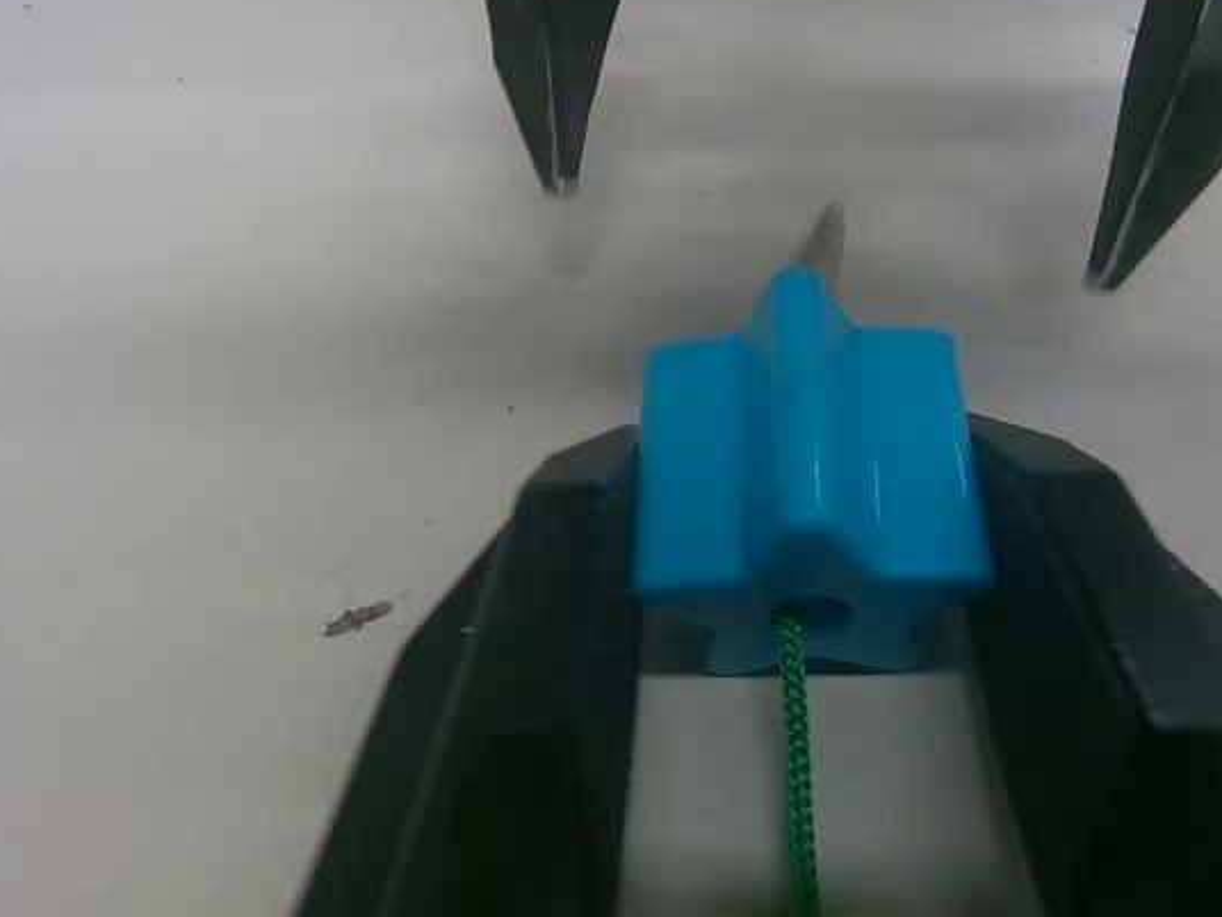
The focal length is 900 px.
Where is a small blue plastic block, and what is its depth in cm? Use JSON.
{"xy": [810, 489], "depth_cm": 7.2}
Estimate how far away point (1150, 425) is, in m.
0.108
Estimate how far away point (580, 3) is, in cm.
11.8
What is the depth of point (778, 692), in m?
0.089
